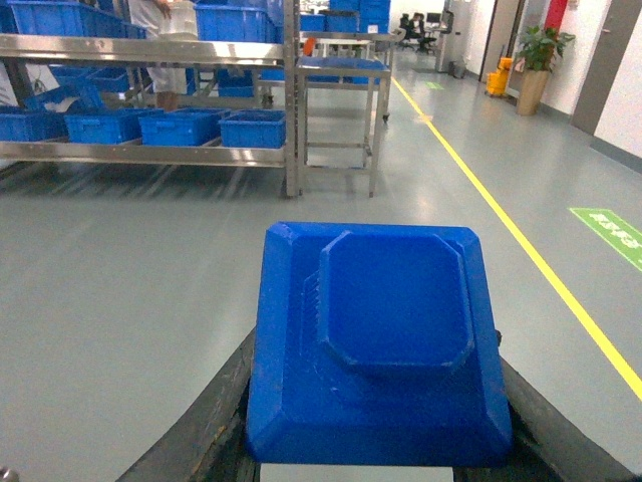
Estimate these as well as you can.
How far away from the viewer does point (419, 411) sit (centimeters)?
6.4 cm
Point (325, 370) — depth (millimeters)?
65 mm
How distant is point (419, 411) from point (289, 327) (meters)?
0.025 m
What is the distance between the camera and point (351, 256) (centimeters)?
6.9 cm
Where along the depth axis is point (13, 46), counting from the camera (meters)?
1.958 m
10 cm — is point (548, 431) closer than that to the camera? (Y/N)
Y
